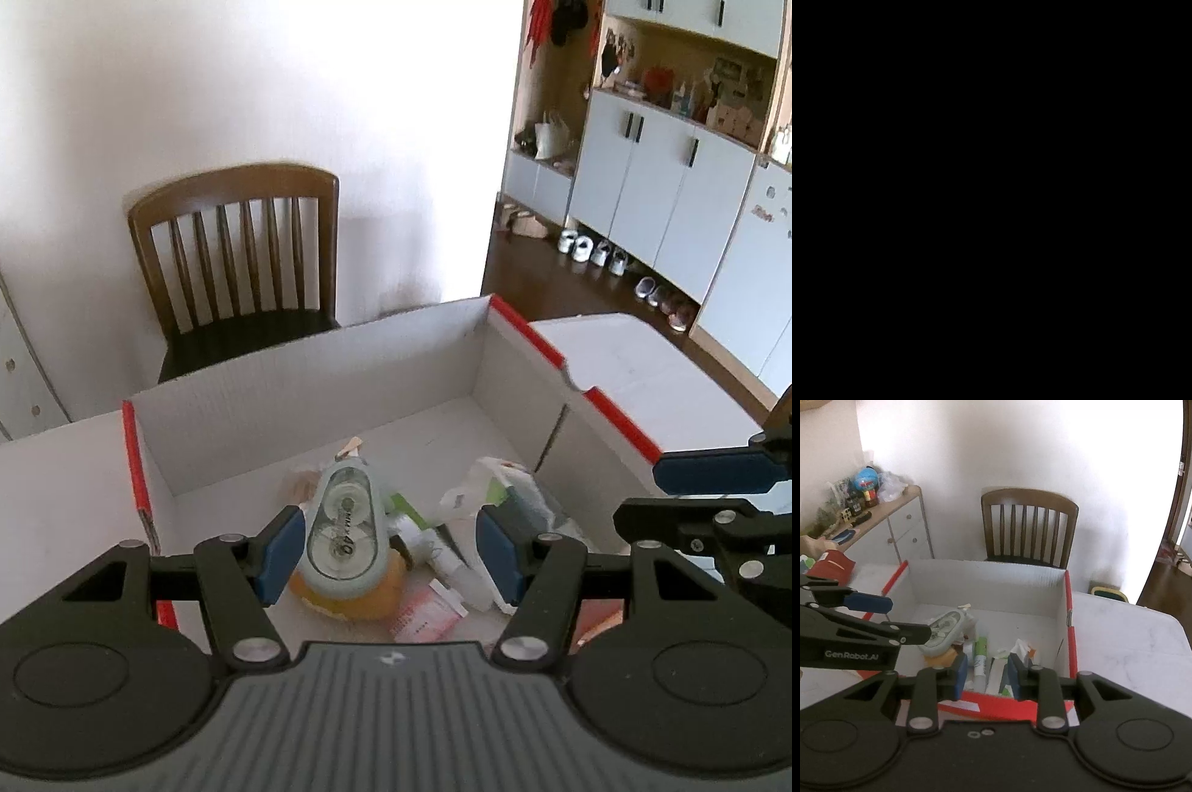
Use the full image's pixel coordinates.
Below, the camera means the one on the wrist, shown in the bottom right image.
Need depth of pixel (1043, 523) from the camera. A rough figure will do. Approx. 102 cm.
Give me the range from the camera to the white marble table at (1129, 641). A rough figure will do. Approx. 35 cm.
From where this photo was taken, how far away is the brown wooden chair at (1027, 530)? A rough figure will do. Approx. 107 cm.
Estimate depth: the pale green correction tape dispenser at (944, 631). A rough figure will do. Approx. 30 cm.
Looking at this photo, what's the depth of pixel (808, 696)? A rough figure will do. Approx. 27 cm.
What's the camera depth reading for pixel (1026, 420)? A rough figure will do. Approx. 73 cm.
Which is at a greater distance from the camera, pixel (879, 694) or pixel (1059, 652)? Pixel (1059, 652).
